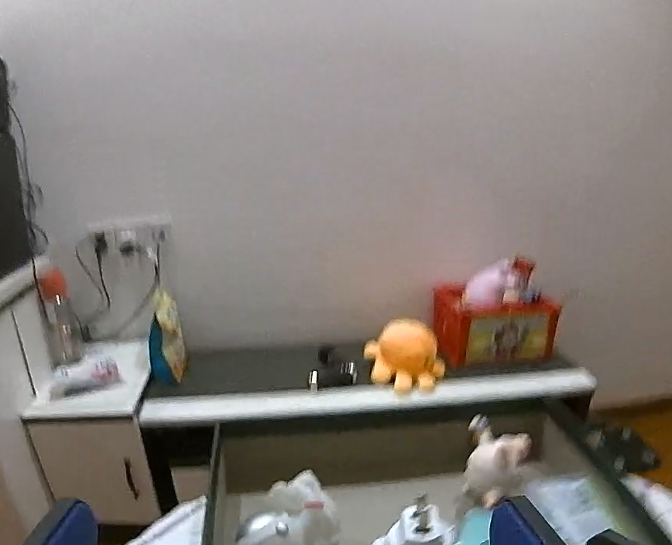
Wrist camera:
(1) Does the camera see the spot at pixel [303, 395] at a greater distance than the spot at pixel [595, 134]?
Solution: No
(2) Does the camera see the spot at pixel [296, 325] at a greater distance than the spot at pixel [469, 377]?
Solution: Yes
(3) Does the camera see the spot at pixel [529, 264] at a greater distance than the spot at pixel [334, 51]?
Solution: Yes
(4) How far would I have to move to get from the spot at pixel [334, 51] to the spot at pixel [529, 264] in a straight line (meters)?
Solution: 0.82
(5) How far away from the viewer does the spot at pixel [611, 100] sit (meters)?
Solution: 1.32
